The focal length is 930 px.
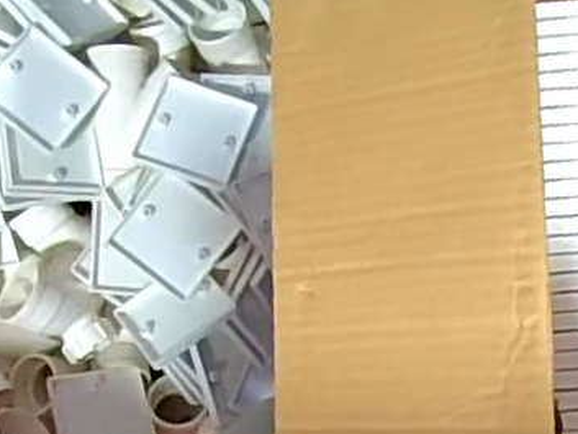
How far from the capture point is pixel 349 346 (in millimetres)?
372

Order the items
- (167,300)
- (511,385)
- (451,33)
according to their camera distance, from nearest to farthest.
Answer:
1. (511,385)
2. (451,33)
3. (167,300)

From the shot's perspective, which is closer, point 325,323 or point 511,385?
point 511,385

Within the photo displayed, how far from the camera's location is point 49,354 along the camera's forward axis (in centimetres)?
80.8

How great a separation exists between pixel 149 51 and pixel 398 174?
0.519 metres

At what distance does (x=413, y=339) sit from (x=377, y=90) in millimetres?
103

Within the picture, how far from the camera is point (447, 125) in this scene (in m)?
0.370

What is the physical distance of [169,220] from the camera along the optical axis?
2.550 feet

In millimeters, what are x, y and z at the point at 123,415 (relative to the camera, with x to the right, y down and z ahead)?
(-144, 173, 795)

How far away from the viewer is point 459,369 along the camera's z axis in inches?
13.85

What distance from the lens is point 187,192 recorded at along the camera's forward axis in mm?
782

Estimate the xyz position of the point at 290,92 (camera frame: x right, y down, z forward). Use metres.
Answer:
(0.001, -0.052, 0.400)

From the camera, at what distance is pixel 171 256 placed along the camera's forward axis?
2.543ft

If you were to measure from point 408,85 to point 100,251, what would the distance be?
477 mm

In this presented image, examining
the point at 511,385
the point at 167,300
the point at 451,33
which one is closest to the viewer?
the point at 511,385

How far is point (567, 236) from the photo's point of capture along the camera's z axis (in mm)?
447

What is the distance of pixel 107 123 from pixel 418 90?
48.5cm

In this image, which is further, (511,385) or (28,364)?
(28,364)

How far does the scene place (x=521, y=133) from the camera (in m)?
0.359

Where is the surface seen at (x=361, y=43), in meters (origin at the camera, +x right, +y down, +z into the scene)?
(0.030, -0.071, 0.389)

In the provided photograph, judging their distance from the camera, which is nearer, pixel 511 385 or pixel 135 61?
pixel 511 385

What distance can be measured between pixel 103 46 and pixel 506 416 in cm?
57.6

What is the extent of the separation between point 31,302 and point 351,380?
441 millimetres
